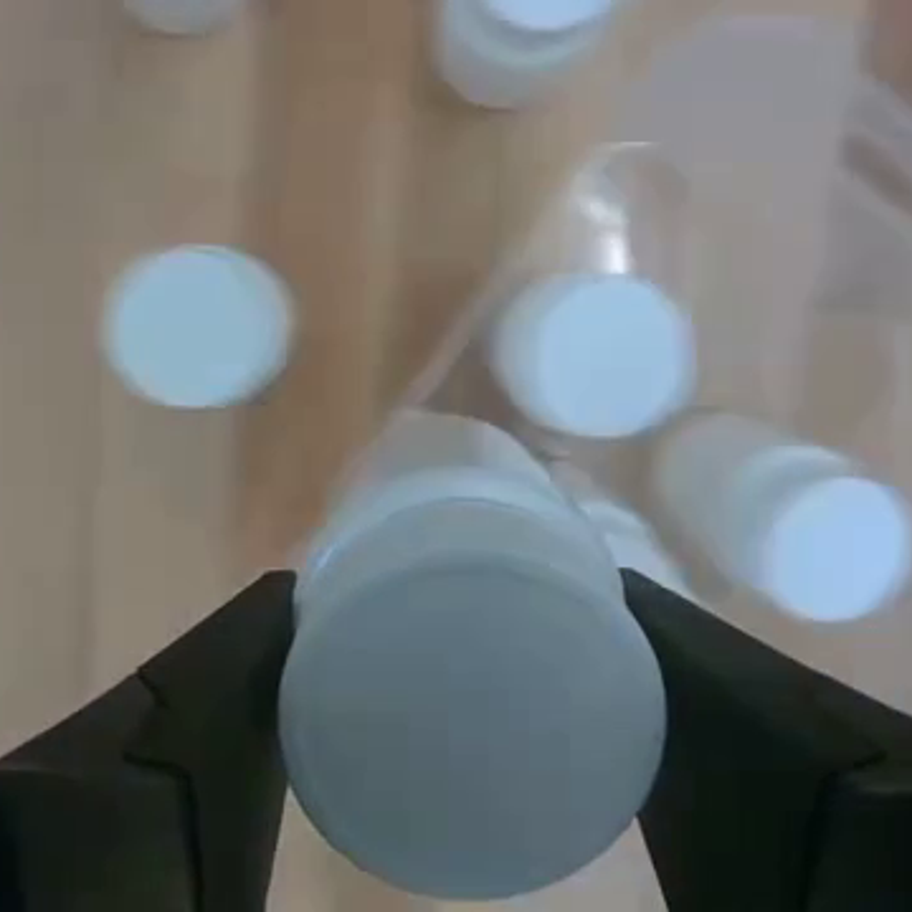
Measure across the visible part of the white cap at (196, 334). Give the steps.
Physical size ≈ 3.5 cm
Endpoints: (196, 247), (196, 406)
Size in the image = 406 − 247 = 159 px
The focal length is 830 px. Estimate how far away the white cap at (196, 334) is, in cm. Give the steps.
Distance from the camera = focal length × physical size ÷ size in the image = 830 × 3.5 ÷ 159 = 18.3 cm
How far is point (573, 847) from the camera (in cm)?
7.8
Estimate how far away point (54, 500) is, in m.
0.264
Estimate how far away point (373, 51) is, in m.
0.235
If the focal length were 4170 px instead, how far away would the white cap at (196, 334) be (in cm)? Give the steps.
Distance from the camera = focal length × physical size ÷ size in the image = 4170 × 3.5 ÷ 159 = 91.8 cm
